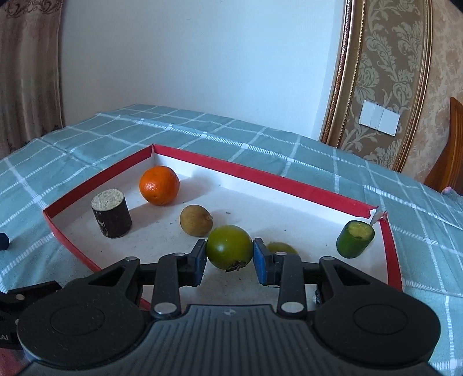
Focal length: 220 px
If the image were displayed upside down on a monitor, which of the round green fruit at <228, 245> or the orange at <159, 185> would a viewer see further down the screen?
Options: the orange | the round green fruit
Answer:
the orange
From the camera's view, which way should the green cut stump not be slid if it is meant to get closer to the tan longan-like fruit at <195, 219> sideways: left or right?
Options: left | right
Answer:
right
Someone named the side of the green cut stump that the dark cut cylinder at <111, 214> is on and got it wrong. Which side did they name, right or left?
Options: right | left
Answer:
right
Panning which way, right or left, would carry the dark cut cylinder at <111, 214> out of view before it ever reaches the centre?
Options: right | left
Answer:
right
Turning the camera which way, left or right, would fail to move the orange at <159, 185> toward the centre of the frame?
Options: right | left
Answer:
right
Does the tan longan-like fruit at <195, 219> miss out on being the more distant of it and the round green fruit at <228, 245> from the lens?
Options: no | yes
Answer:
no
